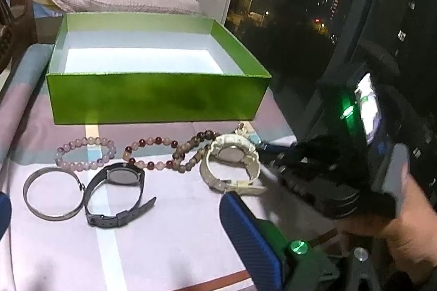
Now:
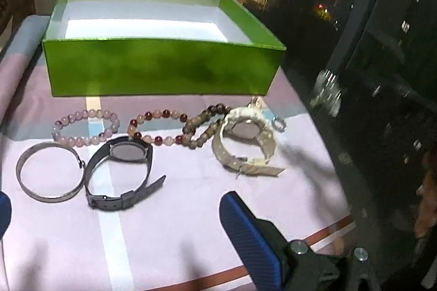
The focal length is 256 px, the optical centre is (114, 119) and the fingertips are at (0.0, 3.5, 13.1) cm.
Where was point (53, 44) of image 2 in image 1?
[56, 78]
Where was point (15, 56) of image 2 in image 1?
[20, 86]
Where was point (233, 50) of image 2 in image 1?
[221, 80]
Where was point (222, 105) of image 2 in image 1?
[211, 131]
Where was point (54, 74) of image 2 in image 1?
[56, 104]
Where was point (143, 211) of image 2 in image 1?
[136, 229]
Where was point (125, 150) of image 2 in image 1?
[120, 174]
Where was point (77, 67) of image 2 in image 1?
[77, 97]
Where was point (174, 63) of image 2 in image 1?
[167, 93]
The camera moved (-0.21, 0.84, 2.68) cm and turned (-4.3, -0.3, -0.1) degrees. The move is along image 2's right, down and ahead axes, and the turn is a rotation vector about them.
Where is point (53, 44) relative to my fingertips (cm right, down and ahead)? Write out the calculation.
In image 1: (56, 78)
Lens distortion: too large to triangulate
Depth by eye ~ 23.3 cm
Right of the camera ~ -5.8 cm
Down from the camera ~ -7.2 cm
Offset = (right, down, depth) - fingertips = (-5.8, -7.2, 23.3) - (0.0, 3.5, 13.1) = (-5.8, -10.7, 10.2) cm
Between the fingers? no
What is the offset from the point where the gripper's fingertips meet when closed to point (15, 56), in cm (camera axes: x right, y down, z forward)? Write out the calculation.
In image 1: (20, 86)
Lens distortion: too large to triangulate
Depth by eye ~ 27.6 cm
Right of the camera ~ -11.5 cm
Down from the camera ~ -7.4 cm
Offset = (right, down, depth) - fingertips = (-11.5, -7.4, 27.6) - (0.0, 3.5, 13.1) = (-11.5, -10.9, 14.5) cm
Between the fingers? no
